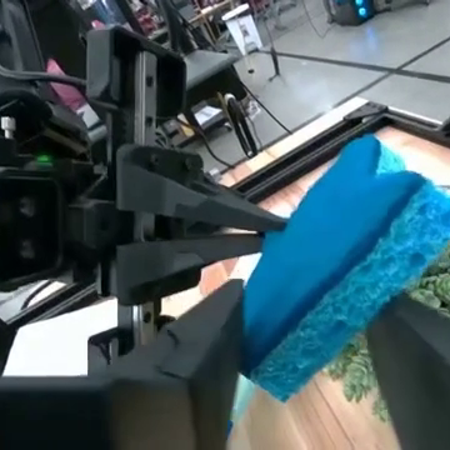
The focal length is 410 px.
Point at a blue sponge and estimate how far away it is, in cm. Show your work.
Pixel: (374, 224)
Edges: (243, 370), (416, 174)
Size in the image = √((416 − 243)² + (370 − 174)²) = 261 px
Physical size ≈ 6.2 cm
Depth = focal length × physical size / size in the image = 410 × 6.2 / 261 = 9.7 cm
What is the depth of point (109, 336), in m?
0.204
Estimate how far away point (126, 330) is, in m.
0.211
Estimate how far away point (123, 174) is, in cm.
18.0
